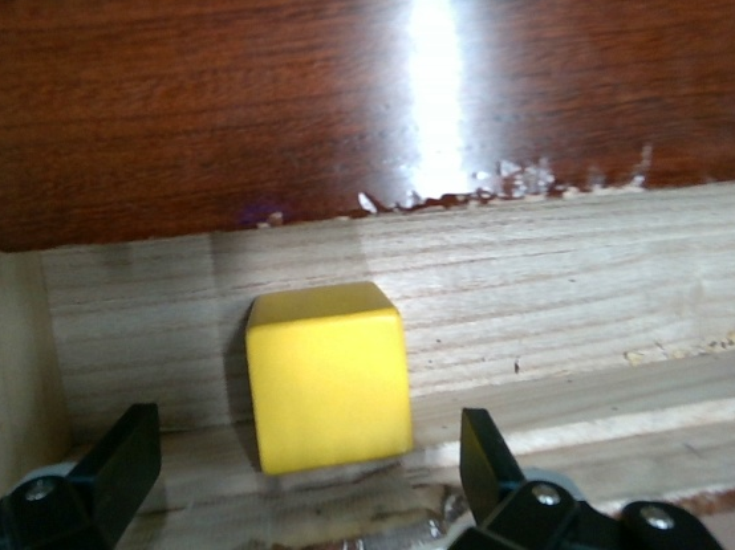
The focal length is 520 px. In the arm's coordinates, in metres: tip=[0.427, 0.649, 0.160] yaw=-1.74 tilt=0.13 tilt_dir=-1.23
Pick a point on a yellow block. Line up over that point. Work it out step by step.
Yellow block: pixel (325, 345)
Spot straight below the gripper: (314, 420)
Error right in the image ~ 0.004 m
Error up in the image ~ 0.026 m
Image right, in the arm's axes = (cos(yaw), sin(yaw)) = (cos(-1.74), sin(-1.74)) = (-0.168, -0.986)
Image up, in the arm's axes = (-sin(yaw), cos(yaw)) = (0.986, -0.168)
Move = error right * image right + error up * image up = 0.004 * (-0.168, -0.986) + 0.026 * (0.986, -0.168) = (0.025, -0.008) m
New position = tip + move = (0.427, 0.649) + (0.025, -0.008) = (0.452, 0.641) m
Length of the move = sqrt(0.025**2 + (-0.008)**2) = 0.026 m
Lined up before moving (within 0.02 m)? 0.026 >= 0.02, so no
